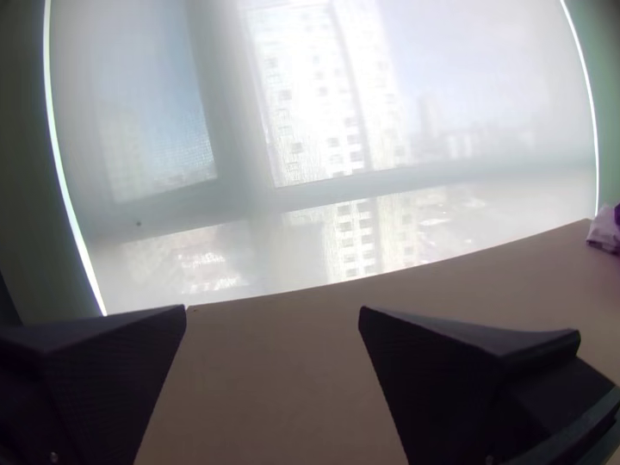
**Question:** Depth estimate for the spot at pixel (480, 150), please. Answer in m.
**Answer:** 0.714 m

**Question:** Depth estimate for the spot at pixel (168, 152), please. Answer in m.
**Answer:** 0.653 m

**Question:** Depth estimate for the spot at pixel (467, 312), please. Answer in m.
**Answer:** 0.429 m

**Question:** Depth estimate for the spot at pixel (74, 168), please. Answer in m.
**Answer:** 0.631 m

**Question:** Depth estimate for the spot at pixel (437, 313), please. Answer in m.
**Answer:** 0.449 m

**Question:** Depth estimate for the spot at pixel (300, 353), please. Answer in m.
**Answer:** 0.415 m

